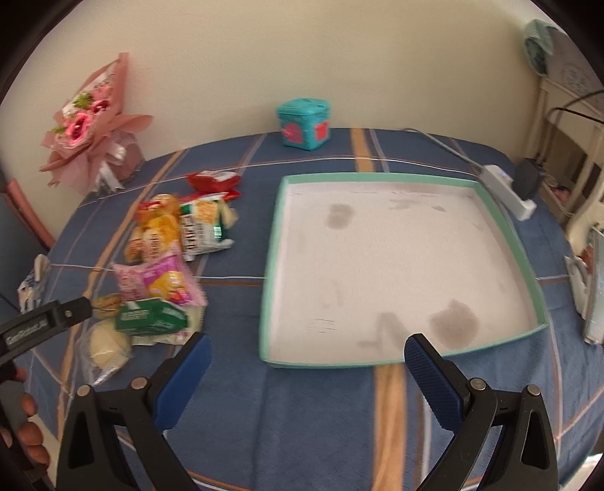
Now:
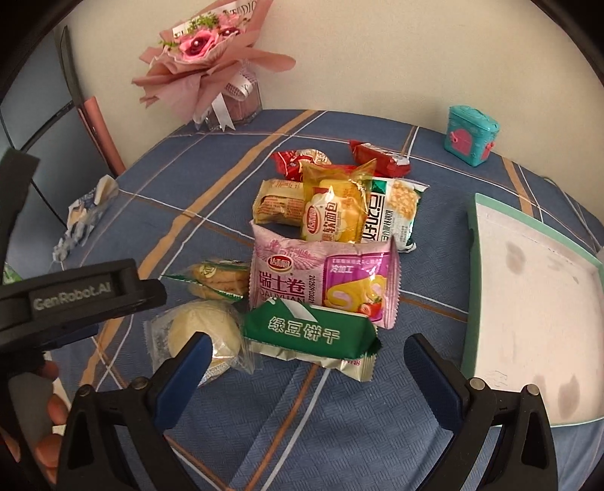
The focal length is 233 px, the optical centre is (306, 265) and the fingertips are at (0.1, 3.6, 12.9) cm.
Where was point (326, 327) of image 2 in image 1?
[143, 309]
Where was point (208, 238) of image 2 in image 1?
[111, 282]
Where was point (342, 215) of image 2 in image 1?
[161, 240]
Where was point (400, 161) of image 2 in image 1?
[222, 177]
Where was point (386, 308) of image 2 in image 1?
[193, 291]
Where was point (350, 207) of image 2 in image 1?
[165, 232]
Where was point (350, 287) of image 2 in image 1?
[157, 284]
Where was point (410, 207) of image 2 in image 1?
[212, 214]
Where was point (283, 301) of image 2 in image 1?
[127, 303]
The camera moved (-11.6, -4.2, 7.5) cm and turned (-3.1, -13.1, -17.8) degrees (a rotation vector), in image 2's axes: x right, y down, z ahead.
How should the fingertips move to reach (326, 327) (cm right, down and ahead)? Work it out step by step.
In image 1: (143, 309)
Lens distortion: too large to triangulate
Depth by eye ≈ 11.7 cm
Right of the camera = (x - centre x) × depth / focal length = (326 - 306) × 11.7 / 233 = 1.0 cm
Down from the camera = (y - centre y) × depth / focal length = (327 - 265) × 11.7 / 233 = 3.1 cm
From the fingertips = (right, down, depth) - fingertips = (1.0, 3.1, 11.7) - (0.1, 3.6, 12.9) = (0.9, -0.5, -1.2) cm
Is that point where the fingertips would close? yes
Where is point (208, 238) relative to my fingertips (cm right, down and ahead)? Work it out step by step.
In image 1: (111, 282)
Lens distortion: too large to triangulate
Depth by eye ≈ 24.6 cm
Right of the camera ≈ -11.0 cm
Down from the camera ≈ -3.1 cm
From the fingertips = (right, down, depth) - fingertips = (-11.0, -3.1, 24.6) - (0.1, 3.6, 12.9) = (-11.1, -6.7, 11.7) cm
Is that point where the fingertips would close? no
